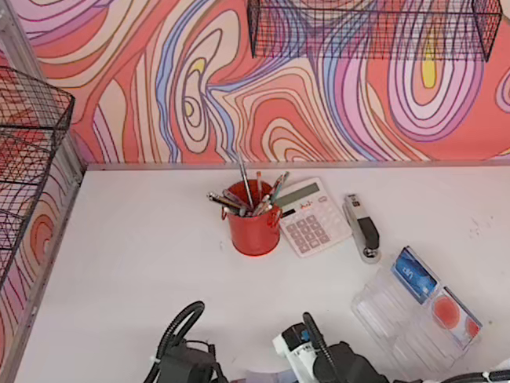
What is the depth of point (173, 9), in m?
1.015
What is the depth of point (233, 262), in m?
1.099
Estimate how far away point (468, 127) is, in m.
1.219
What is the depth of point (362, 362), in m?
0.698
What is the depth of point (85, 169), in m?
1.260
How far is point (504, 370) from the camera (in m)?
0.566
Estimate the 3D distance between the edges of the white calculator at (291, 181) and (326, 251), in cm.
16.0
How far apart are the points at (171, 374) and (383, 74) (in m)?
0.712
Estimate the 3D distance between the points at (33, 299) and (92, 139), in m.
0.355
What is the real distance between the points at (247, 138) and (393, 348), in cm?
55.4
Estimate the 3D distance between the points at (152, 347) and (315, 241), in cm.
46.6
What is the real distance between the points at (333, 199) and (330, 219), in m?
0.063
